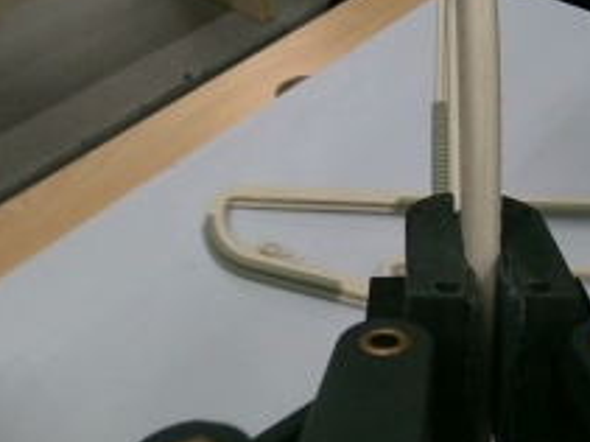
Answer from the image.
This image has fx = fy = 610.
Say the depth of pixel (171, 1). Reply in plain English.
Somewhere near 197.9 centimetres.

Say the depth of pixel (507, 393). Reply in plain English.
Somewhere near 7.6 centimetres.

Say the depth of pixel (432, 275). Reply in plain English.
Somewhere near 7.9 centimetres.

